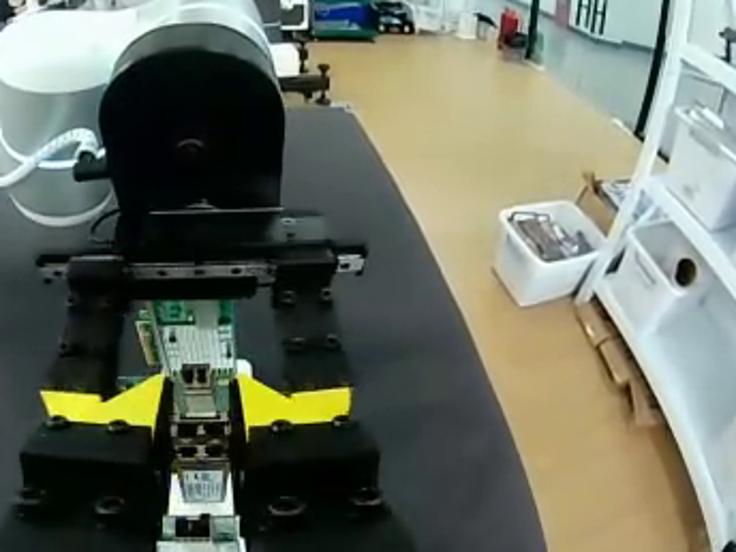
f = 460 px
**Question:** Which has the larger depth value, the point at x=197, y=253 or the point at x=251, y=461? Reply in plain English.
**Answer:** The point at x=197, y=253 is the more distant one.

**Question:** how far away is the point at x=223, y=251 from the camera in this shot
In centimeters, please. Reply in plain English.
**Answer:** Approximately 15.1 centimeters.

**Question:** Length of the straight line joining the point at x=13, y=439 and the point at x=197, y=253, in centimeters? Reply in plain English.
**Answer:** 30.9 centimeters

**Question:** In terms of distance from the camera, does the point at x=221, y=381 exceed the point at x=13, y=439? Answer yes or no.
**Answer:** No

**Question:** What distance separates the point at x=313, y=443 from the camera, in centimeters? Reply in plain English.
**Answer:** It's about 8.4 centimeters away.

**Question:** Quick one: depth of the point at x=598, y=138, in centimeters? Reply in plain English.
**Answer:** The point at x=598, y=138 sits about 269.7 centimeters away.

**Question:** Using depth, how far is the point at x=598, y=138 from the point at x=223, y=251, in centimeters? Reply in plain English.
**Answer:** Straight line: 315.7 centimeters.

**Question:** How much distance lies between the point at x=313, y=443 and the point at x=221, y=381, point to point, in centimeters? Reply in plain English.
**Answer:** They're about 12.0 centimeters apart.

